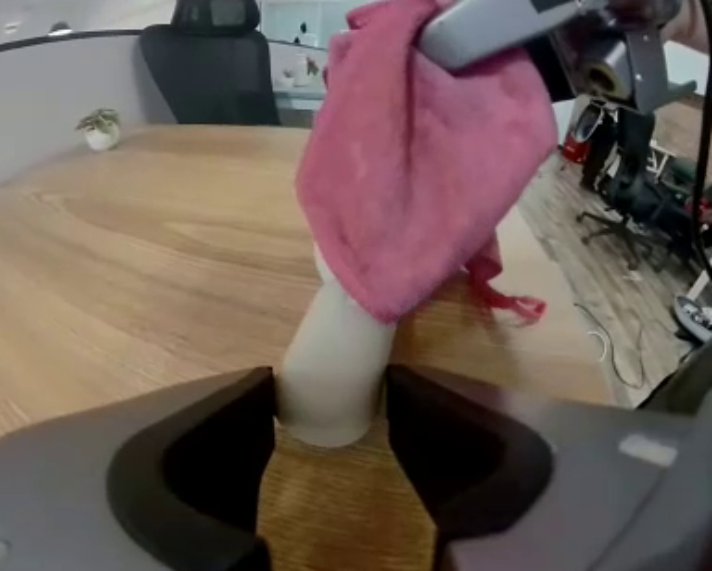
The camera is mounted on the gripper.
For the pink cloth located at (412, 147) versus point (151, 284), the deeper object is point (151, 284).
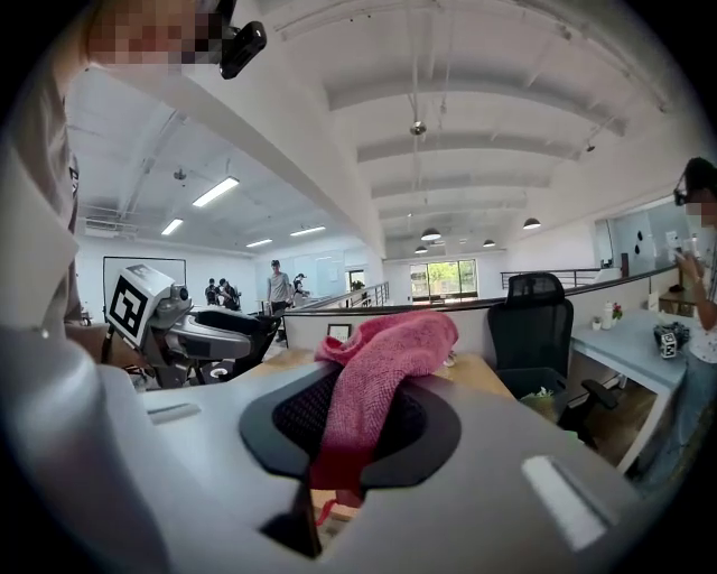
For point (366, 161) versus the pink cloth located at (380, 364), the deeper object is point (366, 161).
